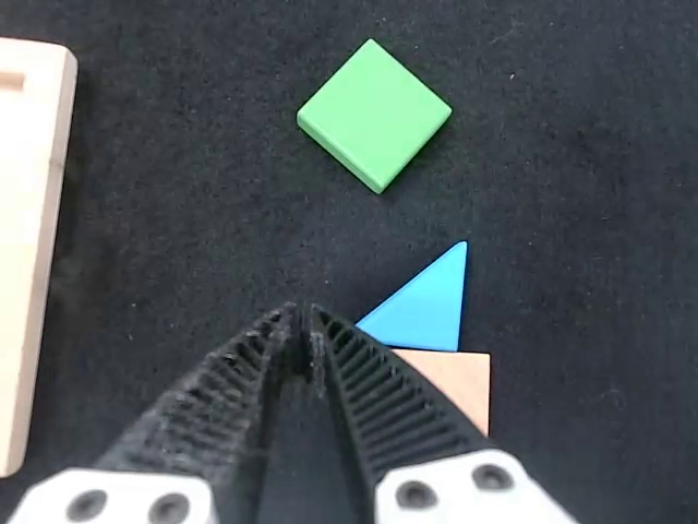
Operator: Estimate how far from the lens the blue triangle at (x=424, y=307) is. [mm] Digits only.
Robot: 149
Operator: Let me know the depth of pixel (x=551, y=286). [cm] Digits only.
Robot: 16.2
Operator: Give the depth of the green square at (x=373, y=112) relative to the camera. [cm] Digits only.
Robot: 15.6
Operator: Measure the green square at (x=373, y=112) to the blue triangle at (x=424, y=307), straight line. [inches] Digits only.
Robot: 2.5
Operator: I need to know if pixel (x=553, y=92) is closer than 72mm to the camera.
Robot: No.
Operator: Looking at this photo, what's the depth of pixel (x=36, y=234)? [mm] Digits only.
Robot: 140
